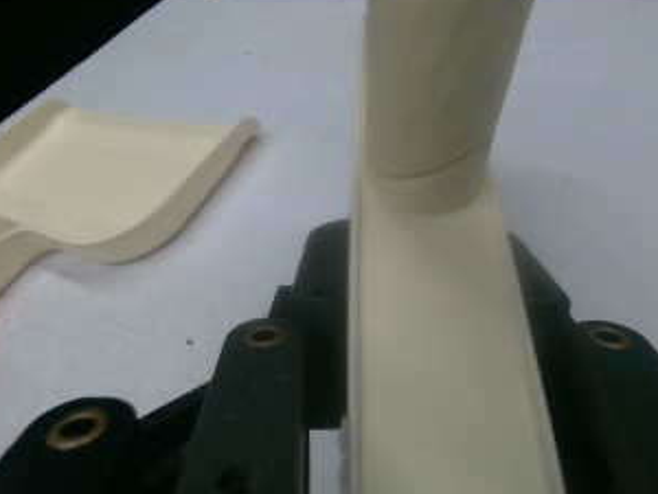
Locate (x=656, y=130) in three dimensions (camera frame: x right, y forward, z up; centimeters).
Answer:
(13.6, 18.5, 4.8)

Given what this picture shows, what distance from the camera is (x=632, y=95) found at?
0.663ft

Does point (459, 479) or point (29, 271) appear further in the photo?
point (29, 271)

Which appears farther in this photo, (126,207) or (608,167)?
(126,207)

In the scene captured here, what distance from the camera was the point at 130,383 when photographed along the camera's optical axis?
7.21 inches

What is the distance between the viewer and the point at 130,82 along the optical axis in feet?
1.17

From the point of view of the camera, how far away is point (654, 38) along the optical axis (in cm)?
22.3

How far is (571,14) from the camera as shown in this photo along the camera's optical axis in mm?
256

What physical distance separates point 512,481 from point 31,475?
5.6cm

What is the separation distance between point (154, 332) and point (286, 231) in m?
0.07

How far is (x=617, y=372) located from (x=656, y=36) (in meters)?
0.24

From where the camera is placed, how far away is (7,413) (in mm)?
191

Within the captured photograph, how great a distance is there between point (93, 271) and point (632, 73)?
0.883 ft

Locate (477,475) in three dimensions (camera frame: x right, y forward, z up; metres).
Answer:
(0.019, 0.060, -0.029)

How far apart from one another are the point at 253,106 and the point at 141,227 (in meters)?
0.11

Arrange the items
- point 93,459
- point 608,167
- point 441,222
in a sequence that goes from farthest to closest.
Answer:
point 608,167
point 441,222
point 93,459

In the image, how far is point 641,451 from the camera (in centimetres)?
4.9

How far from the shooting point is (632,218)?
16.3cm

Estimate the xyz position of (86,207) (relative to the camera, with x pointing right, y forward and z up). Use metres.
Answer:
(-0.129, 0.266, 0.021)

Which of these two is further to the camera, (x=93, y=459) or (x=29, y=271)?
(x=29, y=271)

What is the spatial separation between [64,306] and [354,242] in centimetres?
18.1

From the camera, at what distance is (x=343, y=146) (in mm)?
238

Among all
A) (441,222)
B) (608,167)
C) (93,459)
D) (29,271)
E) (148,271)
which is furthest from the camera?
(29,271)
